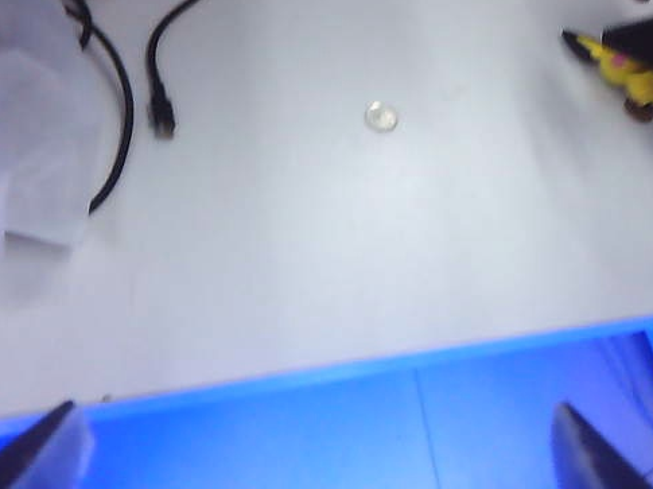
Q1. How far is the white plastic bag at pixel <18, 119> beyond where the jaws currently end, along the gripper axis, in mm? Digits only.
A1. 185

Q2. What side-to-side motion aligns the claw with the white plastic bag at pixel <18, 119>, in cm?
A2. 15.2 to the left

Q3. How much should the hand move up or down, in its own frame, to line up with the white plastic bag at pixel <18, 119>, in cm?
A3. 3.5 down

